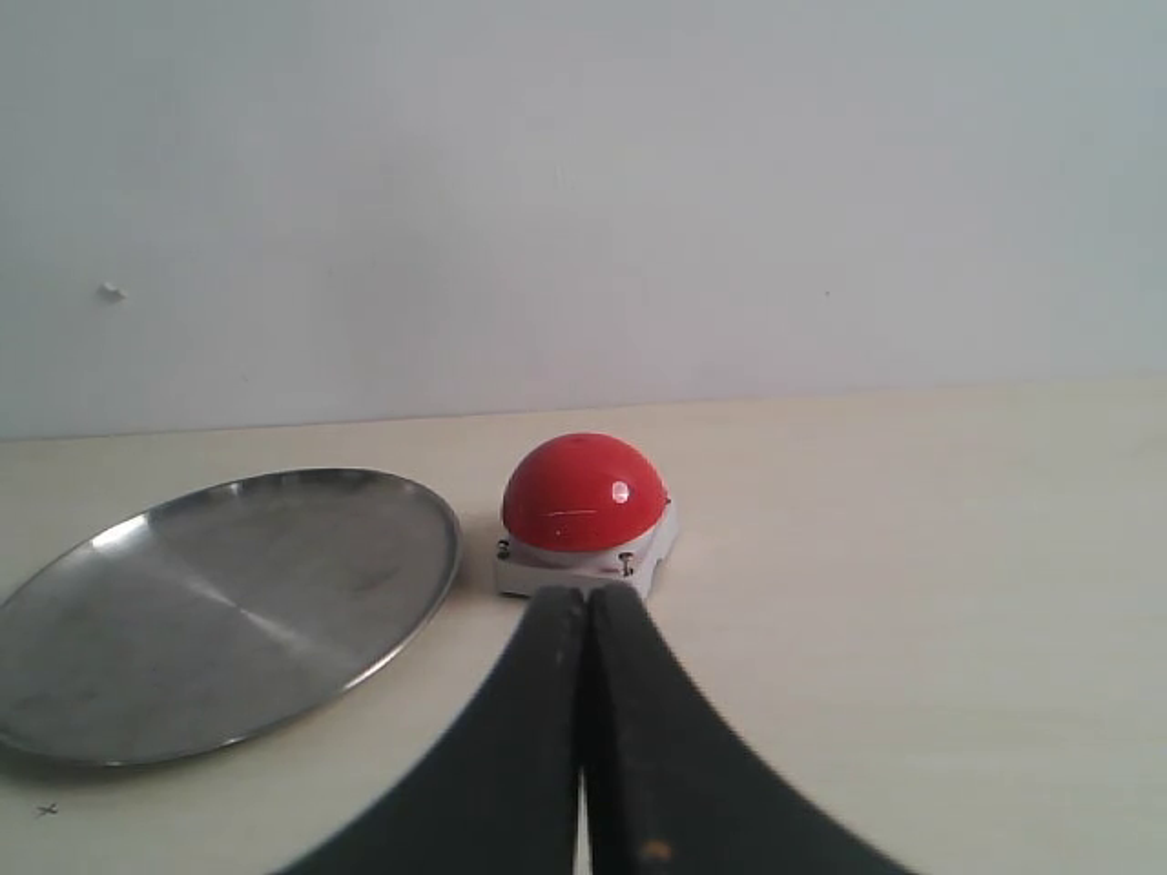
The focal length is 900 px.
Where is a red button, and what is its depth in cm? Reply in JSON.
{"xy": [584, 494], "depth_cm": 46.5}
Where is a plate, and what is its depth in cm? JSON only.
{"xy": [110, 638], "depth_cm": 49.1}
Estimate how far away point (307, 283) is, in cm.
69.3
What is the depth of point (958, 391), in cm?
67.3
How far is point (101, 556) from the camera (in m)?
0.553
